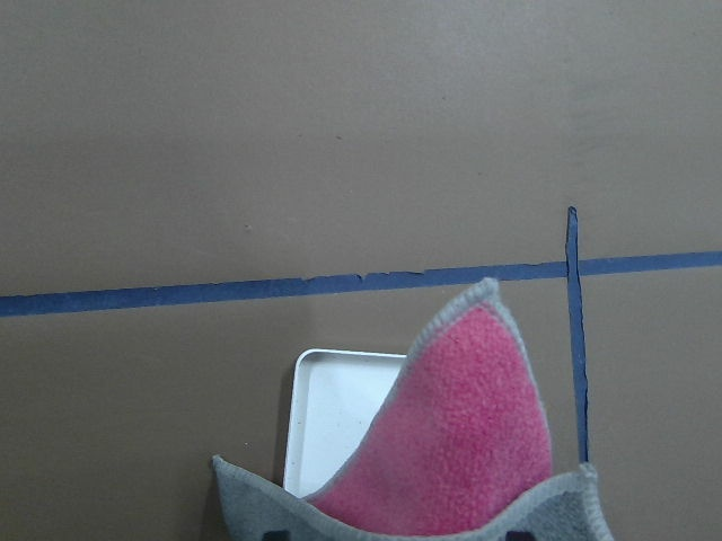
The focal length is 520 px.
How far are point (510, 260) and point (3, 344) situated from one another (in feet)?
0.894

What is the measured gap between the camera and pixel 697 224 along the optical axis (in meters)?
0.347

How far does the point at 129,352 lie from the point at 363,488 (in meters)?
0.152

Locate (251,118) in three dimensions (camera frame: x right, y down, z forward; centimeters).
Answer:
(-5.9, -8.3, 28.1)

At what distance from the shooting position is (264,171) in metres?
0.282

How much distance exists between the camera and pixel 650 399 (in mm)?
336

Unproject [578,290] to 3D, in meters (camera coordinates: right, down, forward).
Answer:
(0.135, 0.010, 0.326)

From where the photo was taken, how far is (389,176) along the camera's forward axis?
298mm

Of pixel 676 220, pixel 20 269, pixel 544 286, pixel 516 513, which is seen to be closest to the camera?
pixel 516 513

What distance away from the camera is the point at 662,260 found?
34.1cm

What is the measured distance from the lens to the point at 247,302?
0.279 m

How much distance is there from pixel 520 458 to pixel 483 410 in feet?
0.071

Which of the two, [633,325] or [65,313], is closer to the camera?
[65,313]

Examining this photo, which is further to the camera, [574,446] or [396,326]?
[574,446]

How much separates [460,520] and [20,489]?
22.0cm

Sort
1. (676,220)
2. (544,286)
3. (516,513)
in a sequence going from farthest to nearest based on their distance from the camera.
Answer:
(676,220), (544,286), (516,513)

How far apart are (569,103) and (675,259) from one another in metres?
0.124

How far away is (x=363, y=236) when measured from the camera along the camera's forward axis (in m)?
0.294

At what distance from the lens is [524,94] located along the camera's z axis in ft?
1.046

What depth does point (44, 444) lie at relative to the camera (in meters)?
0.256

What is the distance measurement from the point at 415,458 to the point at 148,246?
0.179 m

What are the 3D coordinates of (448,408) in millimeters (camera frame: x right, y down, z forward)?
(26, 41, 160)

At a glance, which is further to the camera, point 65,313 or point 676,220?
point 676,220
